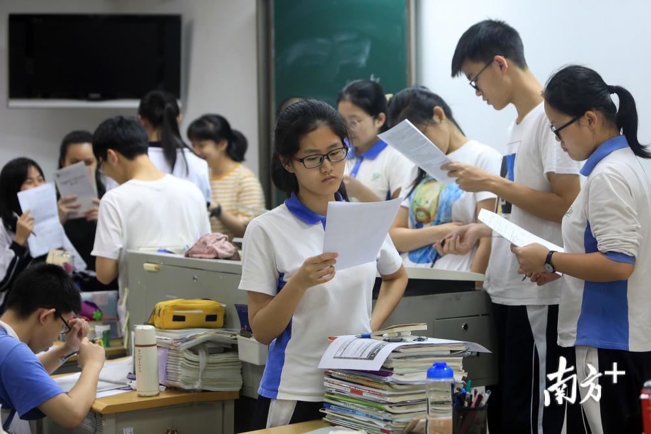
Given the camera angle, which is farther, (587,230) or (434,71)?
(434,71)

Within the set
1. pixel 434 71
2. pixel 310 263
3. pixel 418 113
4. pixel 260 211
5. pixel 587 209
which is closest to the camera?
pixel 310 263

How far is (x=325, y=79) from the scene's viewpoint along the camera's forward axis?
203 inches

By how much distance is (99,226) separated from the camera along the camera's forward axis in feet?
10.8

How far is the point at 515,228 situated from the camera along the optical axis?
217 cm

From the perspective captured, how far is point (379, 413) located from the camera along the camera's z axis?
172 centimetres

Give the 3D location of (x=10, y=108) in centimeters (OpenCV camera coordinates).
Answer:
(-260, -90, 616)

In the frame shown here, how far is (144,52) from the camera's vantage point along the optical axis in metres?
6.14

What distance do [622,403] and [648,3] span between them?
1.70m

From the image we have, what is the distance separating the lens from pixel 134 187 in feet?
10.8

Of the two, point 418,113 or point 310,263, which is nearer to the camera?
point 310,263

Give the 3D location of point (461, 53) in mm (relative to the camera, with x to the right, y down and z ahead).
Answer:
(481, -579, 2648)

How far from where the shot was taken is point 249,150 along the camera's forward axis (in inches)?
241

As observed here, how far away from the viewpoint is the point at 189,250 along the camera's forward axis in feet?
9.87

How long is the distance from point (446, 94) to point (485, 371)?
2.06 meters

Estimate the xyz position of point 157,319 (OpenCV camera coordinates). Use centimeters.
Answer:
(-60, 36, 266)

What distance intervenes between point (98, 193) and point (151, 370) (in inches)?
85.8

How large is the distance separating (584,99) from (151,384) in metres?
1.63

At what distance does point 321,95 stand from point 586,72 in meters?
3.21

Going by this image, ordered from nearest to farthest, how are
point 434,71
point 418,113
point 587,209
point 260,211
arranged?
point 587,209
point 418,113
point 260,211
point 434,71

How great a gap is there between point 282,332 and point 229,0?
4740 millimetres

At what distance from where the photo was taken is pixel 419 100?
292cm

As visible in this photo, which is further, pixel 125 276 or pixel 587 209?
pixel 125 276
